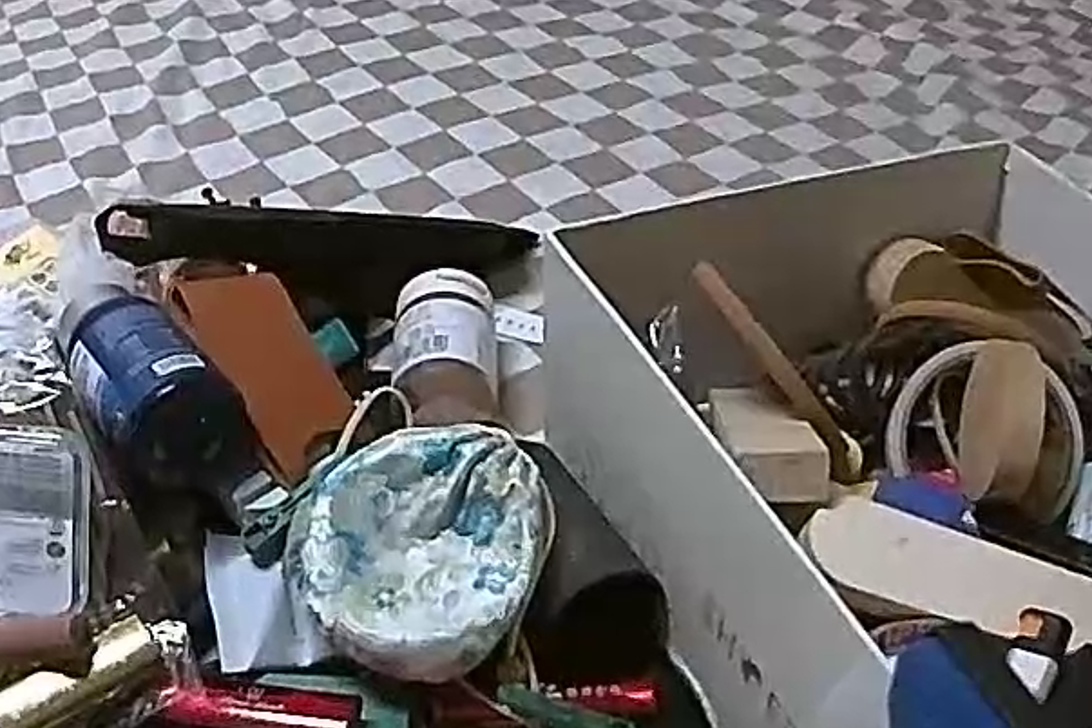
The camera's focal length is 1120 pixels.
With the photo rotated by two full turns, is the floral pouch to the left or right of the blue bottle at x=149, y=384? right
In the camera's image, would moving the blue bottle at x=149, y=384 straight to the left head it toward the floral pouch? no
If this photo were cut into a left photo and a right photo, which one, left or right, would the white cardboard box at x=721, y=674 mostly be missing from? left
